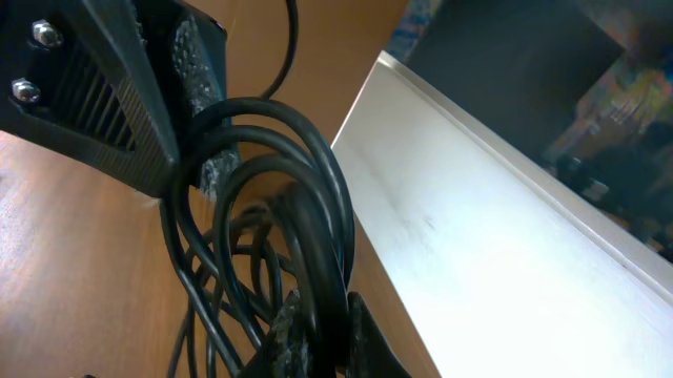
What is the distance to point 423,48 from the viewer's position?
101.7cm

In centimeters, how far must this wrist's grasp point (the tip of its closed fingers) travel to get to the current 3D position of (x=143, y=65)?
9.2

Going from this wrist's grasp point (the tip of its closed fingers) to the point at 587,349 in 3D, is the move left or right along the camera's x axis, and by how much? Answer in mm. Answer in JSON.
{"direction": "right", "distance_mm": 342}

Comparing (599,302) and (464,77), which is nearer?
(599,302)

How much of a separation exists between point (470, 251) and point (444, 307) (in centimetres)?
12.3

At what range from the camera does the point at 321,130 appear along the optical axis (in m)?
1.108

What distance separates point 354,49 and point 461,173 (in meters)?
0.490

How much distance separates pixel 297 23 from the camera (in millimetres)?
859

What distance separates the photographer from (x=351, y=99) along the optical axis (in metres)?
1.060

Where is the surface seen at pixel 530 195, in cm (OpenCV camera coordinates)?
(32.5, 1.4, 56.2)

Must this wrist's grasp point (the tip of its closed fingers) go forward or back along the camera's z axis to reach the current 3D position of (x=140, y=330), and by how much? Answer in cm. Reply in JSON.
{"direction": "forward", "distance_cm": 36.5}

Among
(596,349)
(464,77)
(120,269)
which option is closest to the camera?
(596,349)

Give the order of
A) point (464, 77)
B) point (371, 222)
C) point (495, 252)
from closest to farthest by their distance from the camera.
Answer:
point (495, 252)
point (371, 222)
point (464, 77)

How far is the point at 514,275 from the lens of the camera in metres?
0.559

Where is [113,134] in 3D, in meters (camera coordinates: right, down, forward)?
(-0.069, -0.016, 0.105)

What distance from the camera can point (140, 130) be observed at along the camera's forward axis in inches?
3.92

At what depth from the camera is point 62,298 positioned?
1.466 feet

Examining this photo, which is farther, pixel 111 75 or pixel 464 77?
pixel 464 77

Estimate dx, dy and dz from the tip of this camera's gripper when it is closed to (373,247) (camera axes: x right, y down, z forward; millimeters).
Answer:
(103, 119, 786)

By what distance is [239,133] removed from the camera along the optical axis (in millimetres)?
120

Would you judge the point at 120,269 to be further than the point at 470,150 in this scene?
No

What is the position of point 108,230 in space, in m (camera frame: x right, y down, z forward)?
(-0.373, 0.071, 0.562)

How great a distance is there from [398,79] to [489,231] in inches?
19.74

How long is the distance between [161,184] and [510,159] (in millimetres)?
638

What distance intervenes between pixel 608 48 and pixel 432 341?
49.11 inches

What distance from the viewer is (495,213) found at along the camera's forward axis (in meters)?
0.609

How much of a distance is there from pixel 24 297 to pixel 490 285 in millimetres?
684
